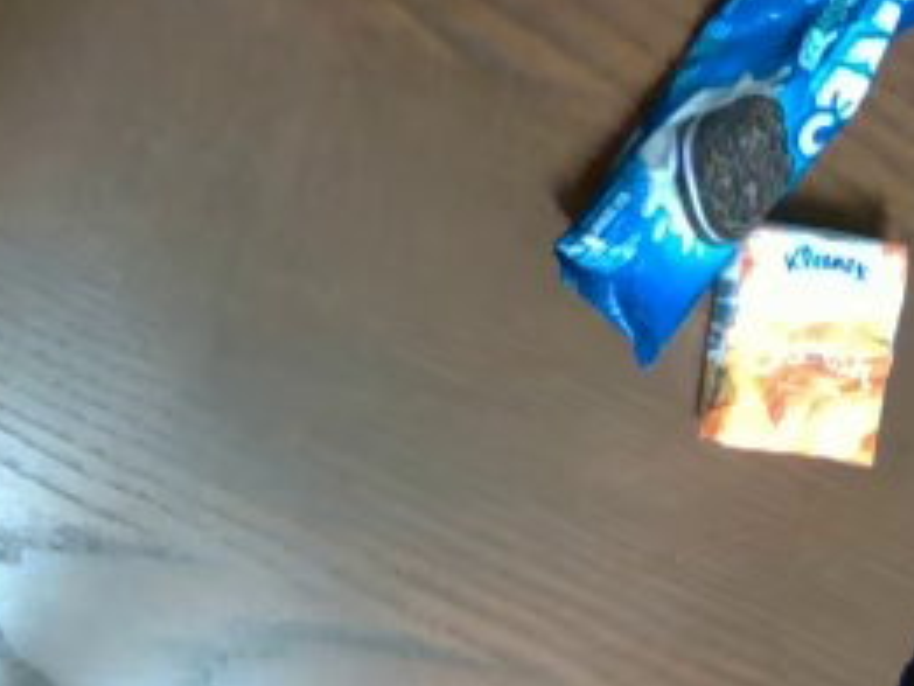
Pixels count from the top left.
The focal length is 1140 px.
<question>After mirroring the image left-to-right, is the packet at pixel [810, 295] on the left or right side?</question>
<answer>left</answer>
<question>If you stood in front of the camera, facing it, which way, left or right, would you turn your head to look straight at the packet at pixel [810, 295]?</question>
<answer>left</answer>
